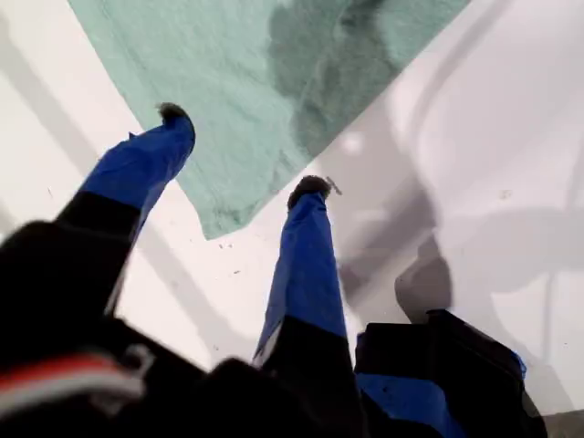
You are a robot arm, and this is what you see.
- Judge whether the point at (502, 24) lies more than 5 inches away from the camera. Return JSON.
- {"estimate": true}
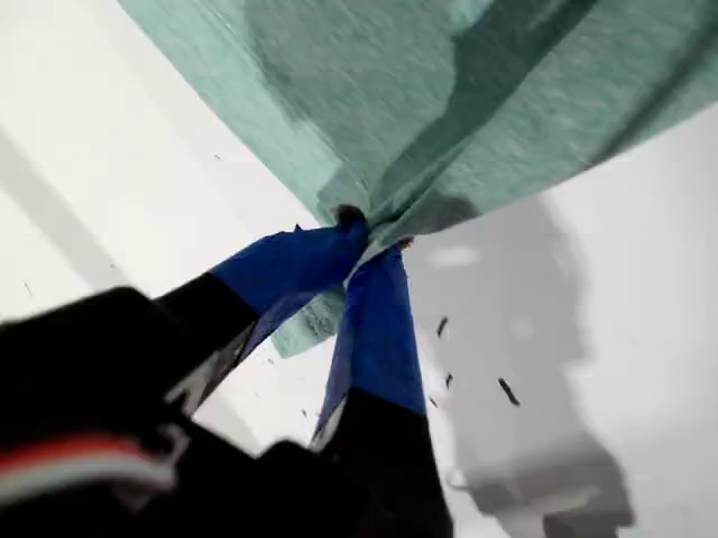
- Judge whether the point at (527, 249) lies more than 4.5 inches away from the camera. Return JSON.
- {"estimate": true}
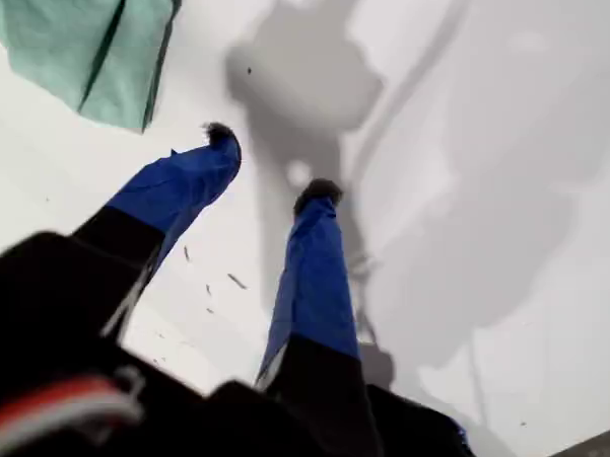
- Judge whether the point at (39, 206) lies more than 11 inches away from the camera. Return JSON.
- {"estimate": true}
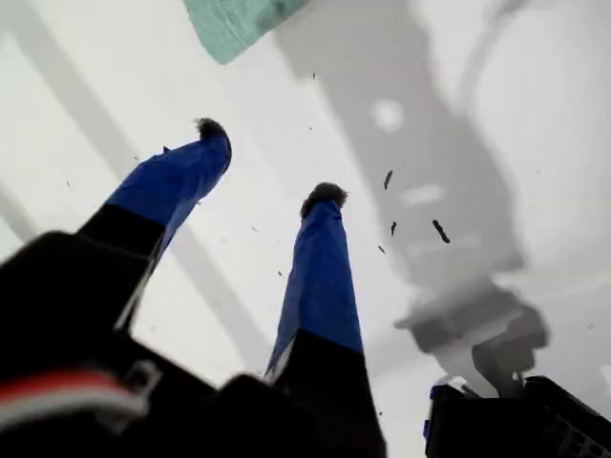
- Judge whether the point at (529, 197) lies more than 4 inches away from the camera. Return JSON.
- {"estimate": true}
